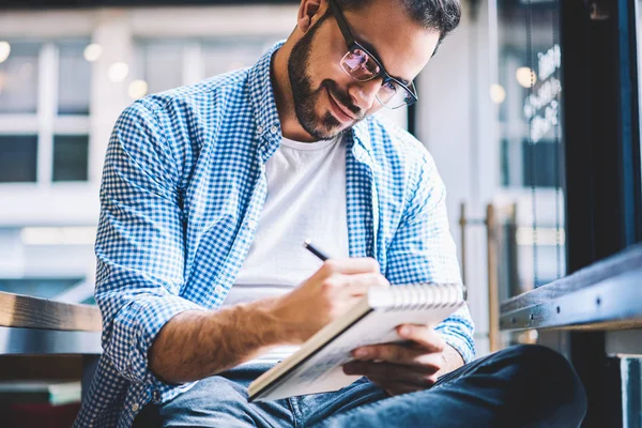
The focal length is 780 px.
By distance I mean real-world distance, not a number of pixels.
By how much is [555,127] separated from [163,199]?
46.5 inches

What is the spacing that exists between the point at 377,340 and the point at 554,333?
1.21 metres

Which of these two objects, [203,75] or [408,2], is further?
[203,75]

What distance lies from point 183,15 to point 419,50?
3.86 m

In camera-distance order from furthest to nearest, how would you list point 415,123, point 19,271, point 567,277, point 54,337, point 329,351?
1. point 19,271
2. point 415,123
3. point 54,337
4. point 567,277
5. point 329,351

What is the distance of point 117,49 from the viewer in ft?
16.7

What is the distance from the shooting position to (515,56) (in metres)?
3.23

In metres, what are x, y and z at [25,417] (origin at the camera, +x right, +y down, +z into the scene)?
(-0.91, 0.62, 2.38)

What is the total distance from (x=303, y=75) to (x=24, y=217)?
13.7 feet

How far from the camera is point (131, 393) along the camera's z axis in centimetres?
124

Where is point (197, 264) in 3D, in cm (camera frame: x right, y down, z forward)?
(-22, 9, 136)

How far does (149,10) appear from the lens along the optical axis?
195 inches

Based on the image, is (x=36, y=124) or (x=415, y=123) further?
(x=36, y=124)

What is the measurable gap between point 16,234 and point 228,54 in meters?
1.89

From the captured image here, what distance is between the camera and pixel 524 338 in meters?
3.31

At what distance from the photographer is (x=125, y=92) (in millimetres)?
5289

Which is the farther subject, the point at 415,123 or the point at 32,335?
the point at 415,123

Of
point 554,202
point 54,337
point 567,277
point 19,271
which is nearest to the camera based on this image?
point 567,277

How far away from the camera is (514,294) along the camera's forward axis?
3359 millimetres

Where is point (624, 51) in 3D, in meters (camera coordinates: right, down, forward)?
(0.64, -0.34, 1.64)

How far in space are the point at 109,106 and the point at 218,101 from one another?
3940 millimetres

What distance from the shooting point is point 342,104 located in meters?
1.43

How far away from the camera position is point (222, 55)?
5387mm
